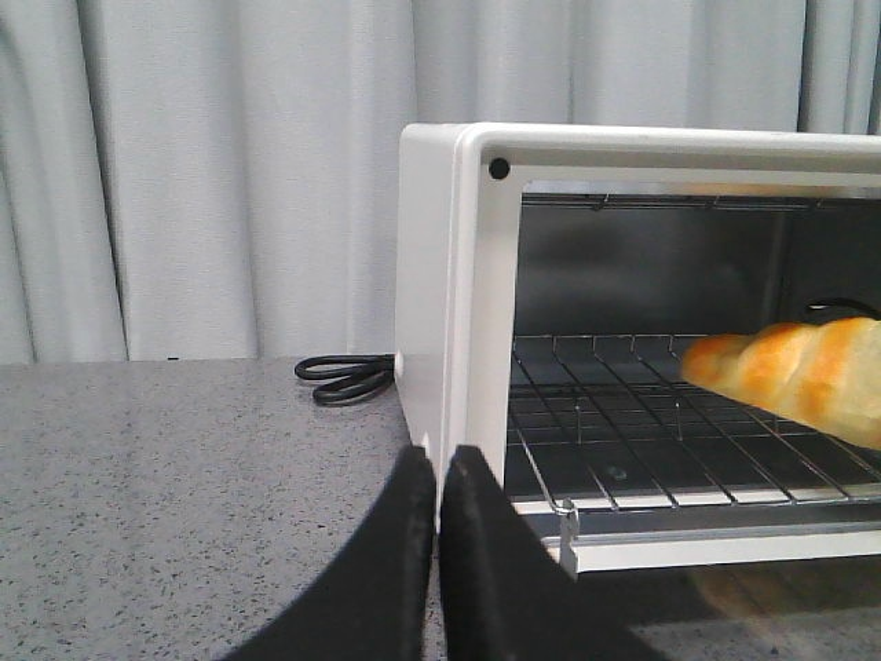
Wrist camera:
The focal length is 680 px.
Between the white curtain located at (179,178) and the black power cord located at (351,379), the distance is 8.6 inches.
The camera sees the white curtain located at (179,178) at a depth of 22.0 inches.
